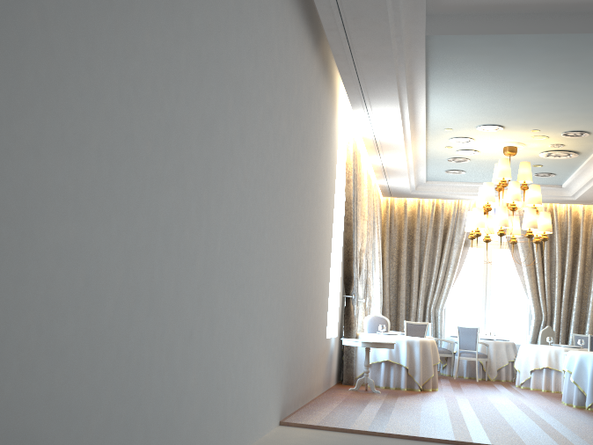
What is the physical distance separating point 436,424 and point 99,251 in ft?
20.5

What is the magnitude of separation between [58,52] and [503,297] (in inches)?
932

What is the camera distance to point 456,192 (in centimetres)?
1822

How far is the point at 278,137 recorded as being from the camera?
715 cm

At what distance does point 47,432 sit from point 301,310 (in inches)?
239

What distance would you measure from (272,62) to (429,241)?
12781 millimetres

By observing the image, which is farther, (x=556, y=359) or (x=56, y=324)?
(x=556, y=359)

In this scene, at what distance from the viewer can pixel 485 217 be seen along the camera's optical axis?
14463mm

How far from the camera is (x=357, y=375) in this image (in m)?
12.9

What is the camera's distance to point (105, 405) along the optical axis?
348 cm

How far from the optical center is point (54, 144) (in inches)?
114

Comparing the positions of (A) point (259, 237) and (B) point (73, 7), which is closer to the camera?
(B) point (73, 7)

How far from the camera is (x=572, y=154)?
14.4 metres

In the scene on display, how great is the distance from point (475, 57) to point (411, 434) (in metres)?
4.59

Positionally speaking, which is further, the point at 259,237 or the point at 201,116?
the point at 259,237

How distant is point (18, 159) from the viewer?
8.61ft

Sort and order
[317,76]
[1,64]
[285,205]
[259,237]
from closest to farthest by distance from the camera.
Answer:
[1,64]
[259,237]
[285,205]
[317,76]

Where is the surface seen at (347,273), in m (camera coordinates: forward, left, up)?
(13.13, -0.85, -0.84)

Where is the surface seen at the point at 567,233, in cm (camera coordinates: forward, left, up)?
(1867, -626, -25)

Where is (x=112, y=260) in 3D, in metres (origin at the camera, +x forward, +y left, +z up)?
(3.48, 0.83, -0.17)

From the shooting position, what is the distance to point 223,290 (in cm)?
544

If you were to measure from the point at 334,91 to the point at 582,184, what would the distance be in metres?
7.81

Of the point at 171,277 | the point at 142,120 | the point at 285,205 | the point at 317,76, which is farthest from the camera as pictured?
the point at 317,76
